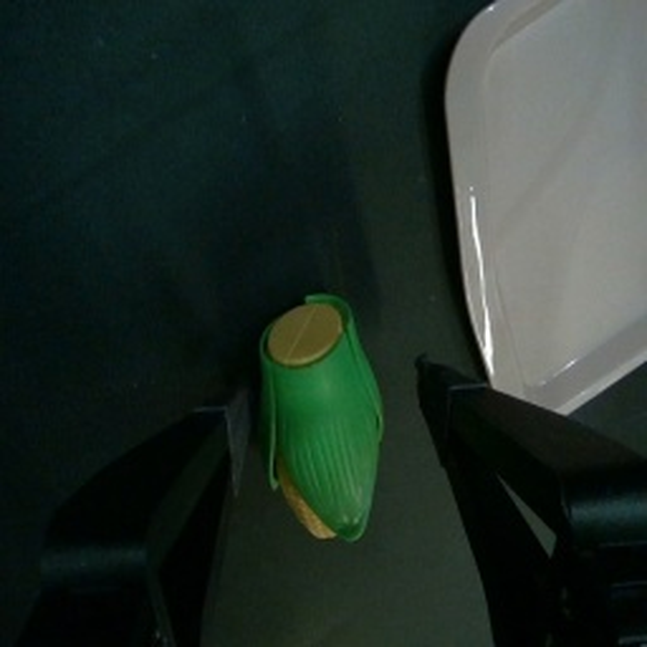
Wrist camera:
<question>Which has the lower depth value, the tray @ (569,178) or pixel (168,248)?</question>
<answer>Going with pixel (168,248).</answer>
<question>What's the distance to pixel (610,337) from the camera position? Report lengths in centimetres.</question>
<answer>Around 20.1 centimetres.</answer>
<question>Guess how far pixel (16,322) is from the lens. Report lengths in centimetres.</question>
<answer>13.5 centimetres or so.</answer>
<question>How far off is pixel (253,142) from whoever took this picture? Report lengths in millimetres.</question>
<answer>Depth: 134 millimetres.</answer>
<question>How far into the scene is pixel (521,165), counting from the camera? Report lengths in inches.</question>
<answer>Approximately 6.4 inches.</answer>
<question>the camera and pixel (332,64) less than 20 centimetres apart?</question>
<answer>Yep.</answer>
